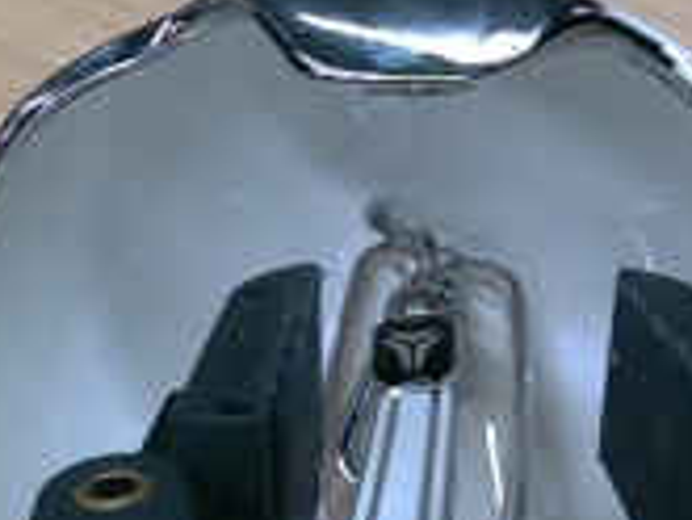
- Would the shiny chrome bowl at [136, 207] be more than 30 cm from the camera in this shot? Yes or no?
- no
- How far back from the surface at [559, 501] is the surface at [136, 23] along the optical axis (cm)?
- roughly 15.2 cm
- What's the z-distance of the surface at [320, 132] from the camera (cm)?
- roughly 18.1 cm
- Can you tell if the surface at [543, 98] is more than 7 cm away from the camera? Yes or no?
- yes
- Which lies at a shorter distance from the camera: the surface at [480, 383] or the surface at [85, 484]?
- the surface at [85, 484]
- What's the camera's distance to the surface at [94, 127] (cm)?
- roughly 14.6 cm
